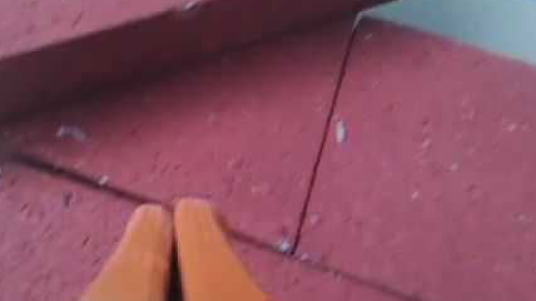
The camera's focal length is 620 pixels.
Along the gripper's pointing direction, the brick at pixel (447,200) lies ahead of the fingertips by 12.5 cm.
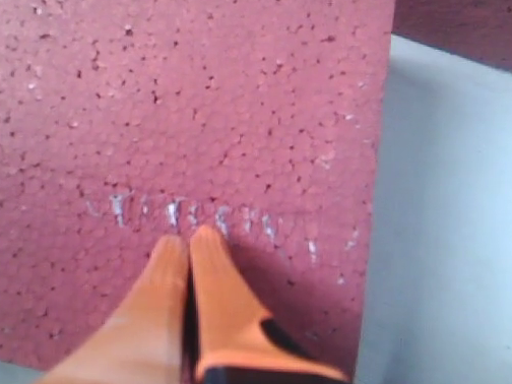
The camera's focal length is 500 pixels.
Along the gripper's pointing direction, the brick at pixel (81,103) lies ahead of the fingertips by 2.6 cm.
